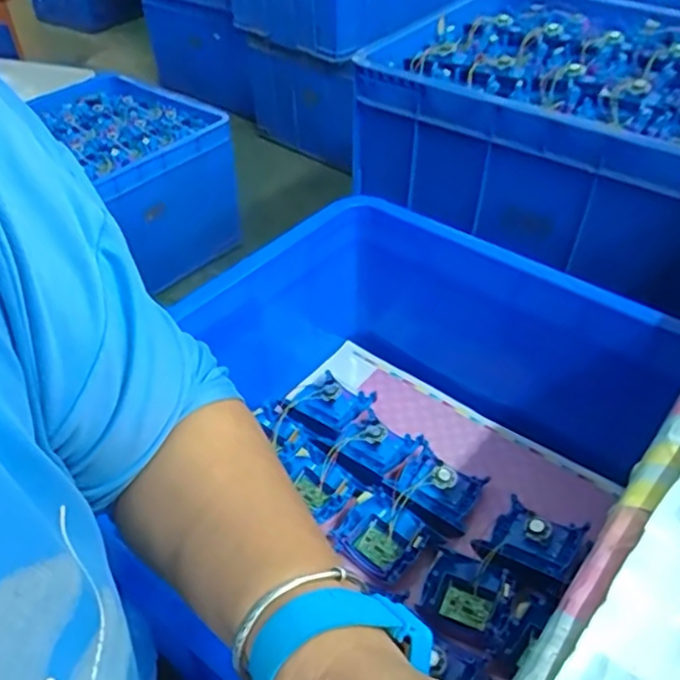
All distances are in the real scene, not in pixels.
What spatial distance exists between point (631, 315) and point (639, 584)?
354 mm

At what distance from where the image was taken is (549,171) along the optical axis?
774 millimetres

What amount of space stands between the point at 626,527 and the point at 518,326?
386mm

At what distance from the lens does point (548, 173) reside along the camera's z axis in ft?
2.547

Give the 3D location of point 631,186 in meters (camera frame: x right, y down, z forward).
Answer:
(0.322, -0.165, 0.726)

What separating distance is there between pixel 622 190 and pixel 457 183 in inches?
8.34

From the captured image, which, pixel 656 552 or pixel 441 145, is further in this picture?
pixel 441 145

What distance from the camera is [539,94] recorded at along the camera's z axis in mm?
808

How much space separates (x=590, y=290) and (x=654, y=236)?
21.2 centimetres

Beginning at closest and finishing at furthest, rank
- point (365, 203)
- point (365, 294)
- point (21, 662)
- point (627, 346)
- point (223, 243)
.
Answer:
point (21, 662) < point (627, 346) < point (365, 203) < point (365, 294) < point (223, 243)

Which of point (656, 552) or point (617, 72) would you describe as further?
point (617, 72)

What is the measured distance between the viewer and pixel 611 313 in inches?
23.10

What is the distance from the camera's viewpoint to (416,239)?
69.7 cm

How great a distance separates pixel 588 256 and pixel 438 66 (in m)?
0.326

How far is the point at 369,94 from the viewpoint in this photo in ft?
2.931

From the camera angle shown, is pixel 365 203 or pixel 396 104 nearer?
pixel 365 203

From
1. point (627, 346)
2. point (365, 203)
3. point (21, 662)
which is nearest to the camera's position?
point (21, 662)

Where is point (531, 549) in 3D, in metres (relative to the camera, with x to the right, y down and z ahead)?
(0.184, 0.203, 0.592)

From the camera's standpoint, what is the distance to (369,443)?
693mm

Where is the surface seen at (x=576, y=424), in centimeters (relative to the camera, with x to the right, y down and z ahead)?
(26.3, 9.6, 70.0)

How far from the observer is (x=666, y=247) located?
0.744m

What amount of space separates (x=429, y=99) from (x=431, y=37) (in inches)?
8.56

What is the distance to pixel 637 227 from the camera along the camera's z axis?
755 mm
